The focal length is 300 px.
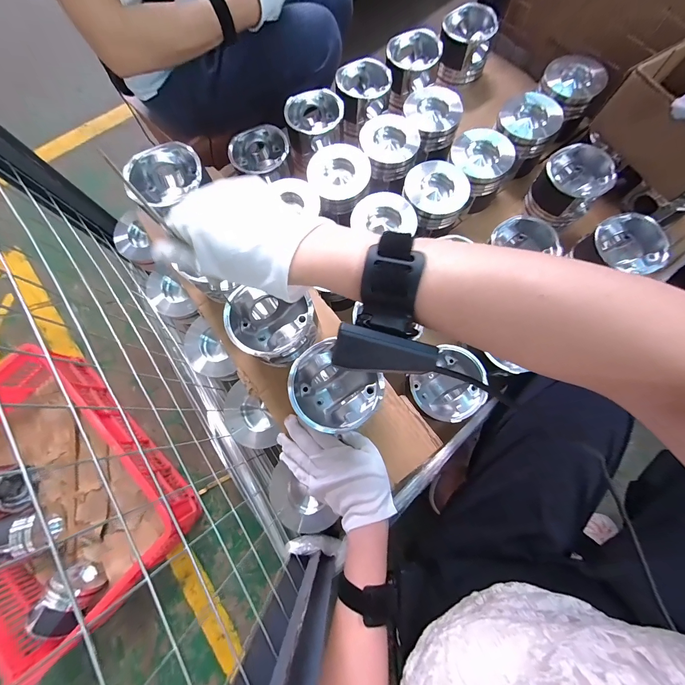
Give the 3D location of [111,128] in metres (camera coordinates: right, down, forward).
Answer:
(-0.869, -0.807, 1.144)

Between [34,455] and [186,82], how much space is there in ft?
3.333

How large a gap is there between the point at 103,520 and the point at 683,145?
1388 mm

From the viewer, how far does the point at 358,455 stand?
40.0 cm

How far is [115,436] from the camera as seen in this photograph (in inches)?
27.73

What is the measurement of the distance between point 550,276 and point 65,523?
3.746ft

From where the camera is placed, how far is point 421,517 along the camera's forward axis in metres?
0.731

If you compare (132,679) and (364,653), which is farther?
(132,679)

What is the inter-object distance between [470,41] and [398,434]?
0.833m

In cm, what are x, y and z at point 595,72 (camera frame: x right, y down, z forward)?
(48.4, -51.7, 58.3)

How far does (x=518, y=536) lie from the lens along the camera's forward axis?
391 mm

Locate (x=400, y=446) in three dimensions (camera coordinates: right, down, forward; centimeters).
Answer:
(8.3, 14.9, 43.7)

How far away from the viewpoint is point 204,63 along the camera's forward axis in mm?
618

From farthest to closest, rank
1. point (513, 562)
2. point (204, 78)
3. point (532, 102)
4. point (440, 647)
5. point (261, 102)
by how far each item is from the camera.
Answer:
1. point (261, 102)
2. point (204, 78)
3. point (532, 102)
4. point (513, 562)
5. point (440, 647)

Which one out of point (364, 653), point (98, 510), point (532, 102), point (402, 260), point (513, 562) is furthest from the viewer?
point (98, 510)

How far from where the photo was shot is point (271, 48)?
62.3 centimetres

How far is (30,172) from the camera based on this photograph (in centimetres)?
41.8

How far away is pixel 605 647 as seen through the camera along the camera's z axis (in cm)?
20.5

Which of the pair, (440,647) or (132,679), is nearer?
(440,647)

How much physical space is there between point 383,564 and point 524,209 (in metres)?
0.679

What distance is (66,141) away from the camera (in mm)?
1102

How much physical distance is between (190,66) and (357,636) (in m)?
0.974

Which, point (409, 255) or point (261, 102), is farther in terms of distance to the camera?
point (261, 102)
